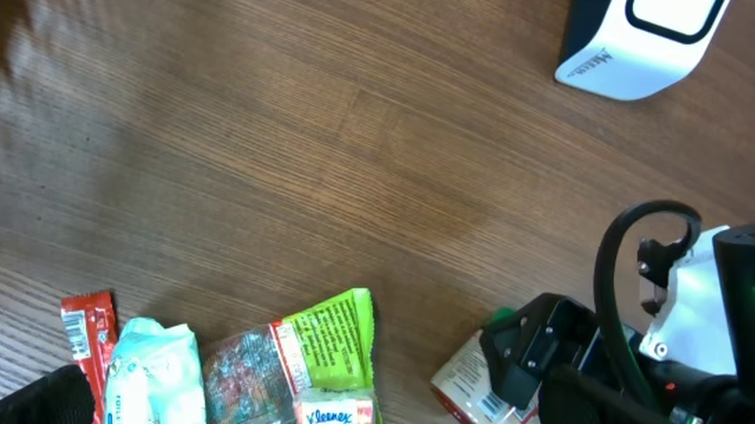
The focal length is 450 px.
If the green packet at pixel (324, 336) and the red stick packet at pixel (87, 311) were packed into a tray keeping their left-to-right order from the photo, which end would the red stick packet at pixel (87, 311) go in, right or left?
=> left
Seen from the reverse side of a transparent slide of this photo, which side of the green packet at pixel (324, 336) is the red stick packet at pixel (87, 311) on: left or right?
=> right
